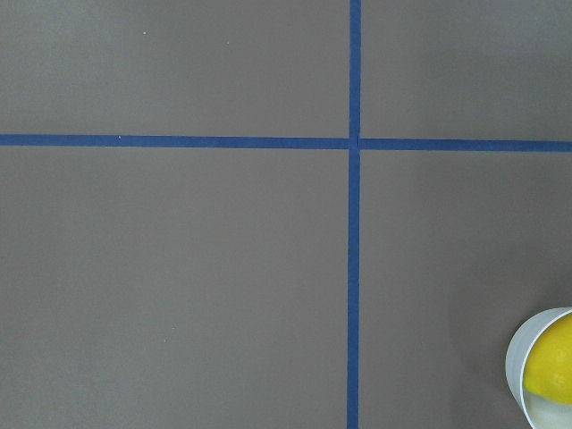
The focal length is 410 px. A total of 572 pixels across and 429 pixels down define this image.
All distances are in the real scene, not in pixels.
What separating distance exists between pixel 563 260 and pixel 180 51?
387 mm

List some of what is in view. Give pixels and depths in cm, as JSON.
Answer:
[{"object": "bowl", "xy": [518, 357], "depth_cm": 33.1}]

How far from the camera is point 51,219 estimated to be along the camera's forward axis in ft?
1.20

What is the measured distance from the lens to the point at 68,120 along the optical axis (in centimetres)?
36.8

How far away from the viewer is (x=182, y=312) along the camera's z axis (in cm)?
36.6

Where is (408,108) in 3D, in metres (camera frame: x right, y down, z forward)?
(0.109, -0.095, 0.367)

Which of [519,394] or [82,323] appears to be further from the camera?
[82,323]

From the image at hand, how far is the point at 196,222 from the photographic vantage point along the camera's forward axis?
36.7 cm

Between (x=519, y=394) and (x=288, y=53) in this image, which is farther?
(x=288, y=53)

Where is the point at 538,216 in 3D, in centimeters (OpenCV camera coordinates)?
(22.3, 0.0, 36.6)

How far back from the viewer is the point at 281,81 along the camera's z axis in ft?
1.21

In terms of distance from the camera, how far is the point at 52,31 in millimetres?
368

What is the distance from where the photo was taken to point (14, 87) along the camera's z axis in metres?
0.37

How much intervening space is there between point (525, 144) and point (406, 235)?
133 millimetres

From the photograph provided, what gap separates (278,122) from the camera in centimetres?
36.7

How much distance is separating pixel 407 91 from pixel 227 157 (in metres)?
0.17
